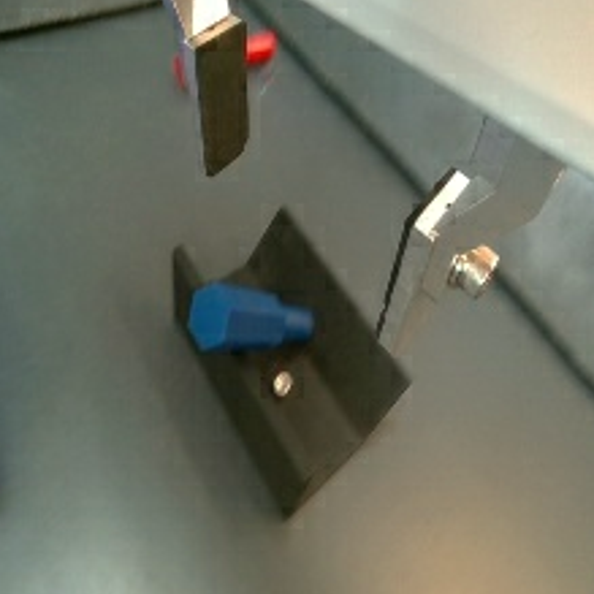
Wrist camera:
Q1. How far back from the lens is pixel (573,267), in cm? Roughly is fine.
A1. Close to 33 centimetres.

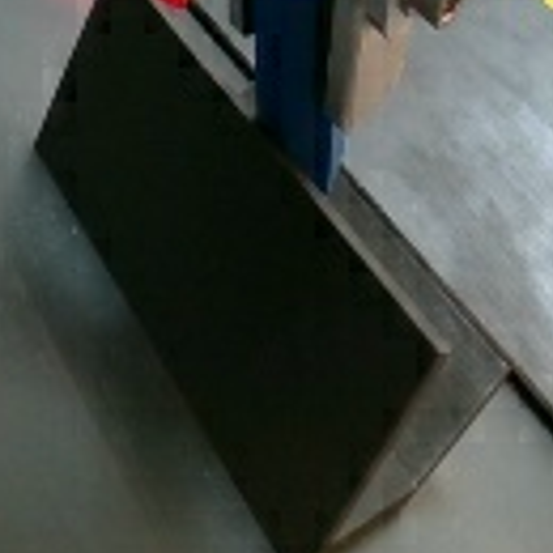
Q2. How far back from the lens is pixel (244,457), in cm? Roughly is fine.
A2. Close to 15 centimetres.

